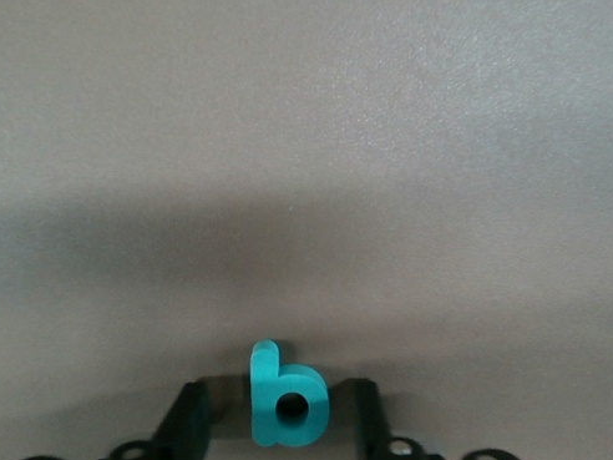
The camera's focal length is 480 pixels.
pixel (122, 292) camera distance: 15.3cm
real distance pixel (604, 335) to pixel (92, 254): 16.5cm
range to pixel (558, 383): 15.6cm
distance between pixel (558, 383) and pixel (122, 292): 14.3cm
